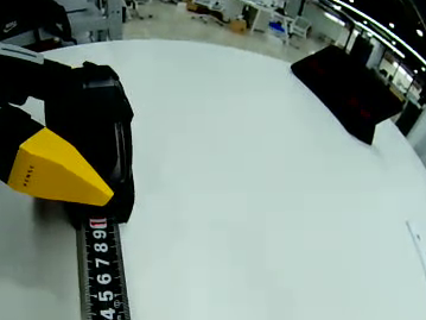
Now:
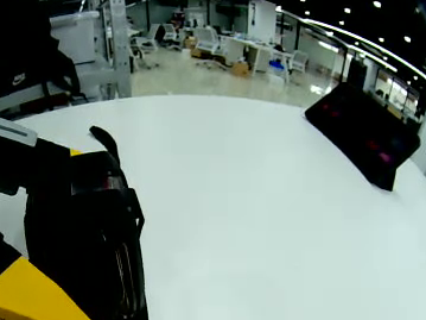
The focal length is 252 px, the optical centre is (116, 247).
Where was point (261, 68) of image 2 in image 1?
[260, 28]
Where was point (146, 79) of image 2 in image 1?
[138, 28]
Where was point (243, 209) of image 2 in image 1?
[221, 131]
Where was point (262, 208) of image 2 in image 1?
[239, 133]
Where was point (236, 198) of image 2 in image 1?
[215, 122]
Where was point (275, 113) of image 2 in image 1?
[264, 65]
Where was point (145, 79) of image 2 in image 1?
[137, 28]
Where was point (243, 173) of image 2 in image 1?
[224, 105]
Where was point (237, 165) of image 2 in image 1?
[219, 99]
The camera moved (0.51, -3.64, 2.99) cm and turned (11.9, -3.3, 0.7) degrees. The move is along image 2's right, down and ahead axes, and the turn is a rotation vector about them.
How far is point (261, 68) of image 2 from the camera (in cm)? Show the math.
In image 1: (260, 28)
Lens distortion: too large to triangulate
Depth ≈ 272.6 cm
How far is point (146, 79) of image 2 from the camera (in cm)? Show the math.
In image 1: (138, 28)
Lens distortion: too large to triangulate
Depth ≈ 255.9 cm
